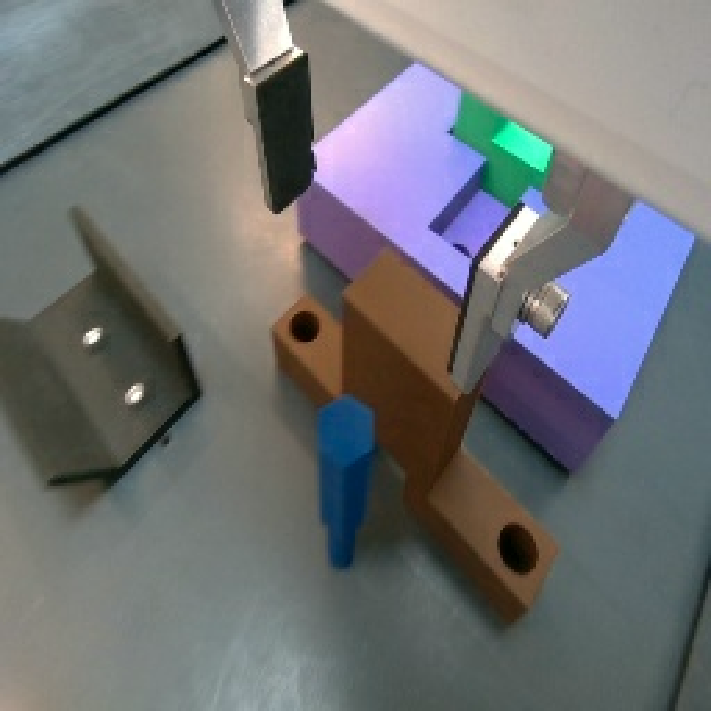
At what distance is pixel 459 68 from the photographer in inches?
2.97

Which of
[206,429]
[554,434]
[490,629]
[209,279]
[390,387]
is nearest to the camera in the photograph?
[390,387]

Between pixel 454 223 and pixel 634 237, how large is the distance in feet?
0.37

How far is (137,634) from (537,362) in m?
0.23

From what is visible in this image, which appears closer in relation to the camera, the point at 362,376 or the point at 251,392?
the point at 362,376

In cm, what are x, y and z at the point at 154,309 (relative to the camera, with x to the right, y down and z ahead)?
(-11.1, -2.0, 24.7)

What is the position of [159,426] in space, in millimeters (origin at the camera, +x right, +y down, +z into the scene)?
(-113, 32, 260)

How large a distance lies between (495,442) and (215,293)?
0.21m

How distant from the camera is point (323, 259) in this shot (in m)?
0.34

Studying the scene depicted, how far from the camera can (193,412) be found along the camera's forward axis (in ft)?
0.90

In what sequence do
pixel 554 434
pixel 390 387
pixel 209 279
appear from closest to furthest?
pixel 390 387 < pixel 554 434 < pixel 209 279

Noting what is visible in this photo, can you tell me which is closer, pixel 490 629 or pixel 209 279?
pixel 490 629

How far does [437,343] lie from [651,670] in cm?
17.1

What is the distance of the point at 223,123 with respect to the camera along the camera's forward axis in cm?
41.2

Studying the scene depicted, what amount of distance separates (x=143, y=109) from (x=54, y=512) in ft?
1.01

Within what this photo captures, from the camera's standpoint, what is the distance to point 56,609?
221 millimetres

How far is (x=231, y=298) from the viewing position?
1.036 ft

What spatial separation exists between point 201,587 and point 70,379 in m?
0.14

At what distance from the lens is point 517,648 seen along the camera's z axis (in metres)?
0.22

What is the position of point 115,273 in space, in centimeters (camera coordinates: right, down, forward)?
(-14.2, -3.8, 26.4)

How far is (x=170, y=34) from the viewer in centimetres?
44.5

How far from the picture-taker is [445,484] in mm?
223

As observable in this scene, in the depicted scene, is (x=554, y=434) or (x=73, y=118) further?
(x=73, y=118)
